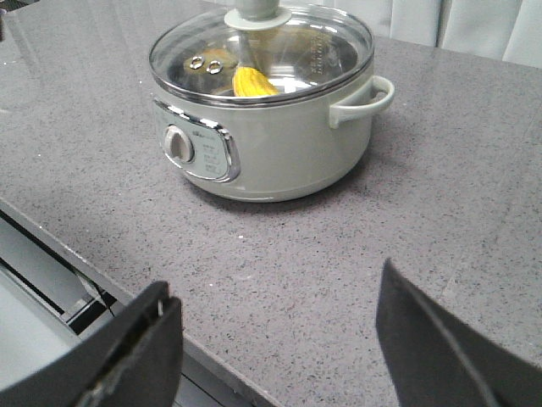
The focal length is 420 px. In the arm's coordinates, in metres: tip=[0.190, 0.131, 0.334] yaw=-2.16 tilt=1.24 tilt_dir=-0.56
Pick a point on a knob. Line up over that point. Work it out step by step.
Knob: pixel (178, 144)
Where the gripper would land: below the image
Gap right in the image: about -0.104 m
Gap up in the image: about 0.279 m
Image right, in the arm's axes = (cos(yaw), sin(yaw)) = (cos(-2.16), sin(-2.16)) = (-0.556, -0.831)
Image up, in the arm's axes = (-sin(yaw), cos(yaw)) = (0.831, -0.556)
Move = gap right * image right + gap up * image up = -0.104 * (-0.556, -0.831) + 0.279 * (0.831, -0.556) = (0.290, -0.069) m
Target = tip + move = (0.190, 0.131) + (0.290, -0.069) = (0.480, 0.062) m
Distance to move = sqrt(0.290^2 + (-0.069)^2) = 0.298 m
Lined up already (within 0.02 m)? 0.298 >= 0.02, so no
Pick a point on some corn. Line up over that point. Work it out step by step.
Corn: pixel (251, 82)
Where the gripper would land: below the image
Gap right in the image: about -0.027 m
Gap up in the image: about 0.315 m
Image right, in the arm's axes = (cos(yaw), sin(yaw)) = (cos(-2.16), sin(-2.16)) = (-0.556, -0.831)
Image up, in the arm's axes = (-sin(yaw), cos(yaw)) = (0.831, -0.556)
Move = gap right * image right + gap up * image up = -0.027 * (-0.556, -0.831) + 0.315 * (0.831, -0.556) = (0.277, -0.153) m
Target = tip + move = (0.190, 0.131) + (0.277, -0.153) = (0.467, -0.022) m
Distance to move = sqrt(0.277^2 + (-0.153)^2) = 0.316 m
Lined up already (within 0.02 m)? 0.316 >= 0.02, so no
